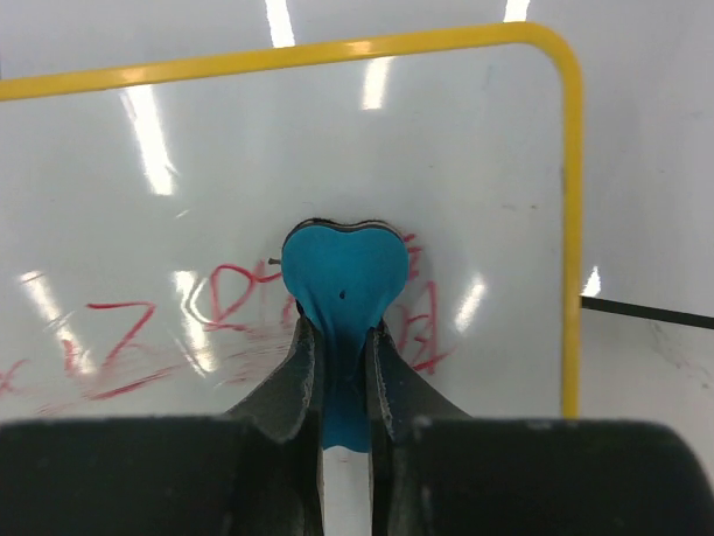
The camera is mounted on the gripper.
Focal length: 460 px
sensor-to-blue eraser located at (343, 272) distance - 12.9 centimetres.
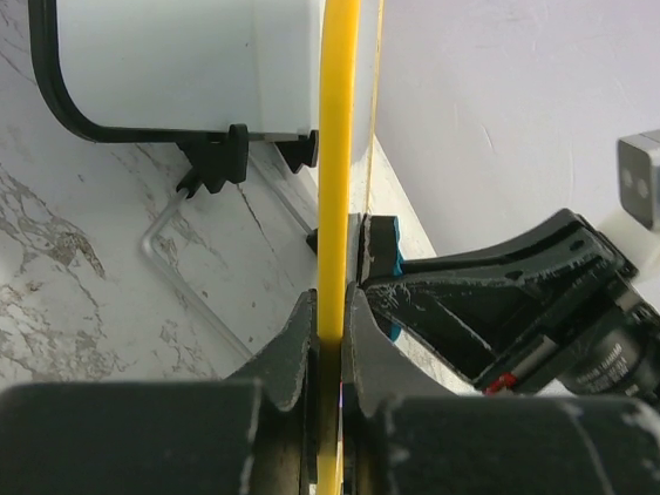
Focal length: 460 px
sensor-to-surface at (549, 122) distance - 75.1 centimetres.
